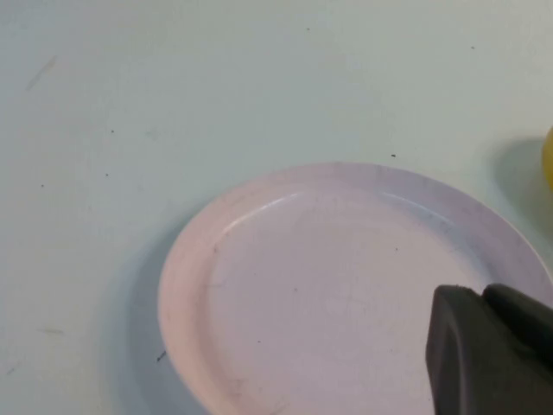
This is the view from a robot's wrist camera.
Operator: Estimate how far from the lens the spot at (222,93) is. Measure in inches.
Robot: Approx. 17.0 in
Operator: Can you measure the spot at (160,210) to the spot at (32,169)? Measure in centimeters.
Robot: Approx. 11.0 cm
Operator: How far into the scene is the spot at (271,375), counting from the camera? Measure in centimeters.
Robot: Approx. 24.3 cm
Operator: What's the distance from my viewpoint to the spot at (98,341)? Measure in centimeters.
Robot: Approx. 26.5 cm
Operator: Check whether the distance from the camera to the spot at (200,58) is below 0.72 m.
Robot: Yes
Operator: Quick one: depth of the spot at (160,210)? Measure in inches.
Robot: Approx. 13.1 in
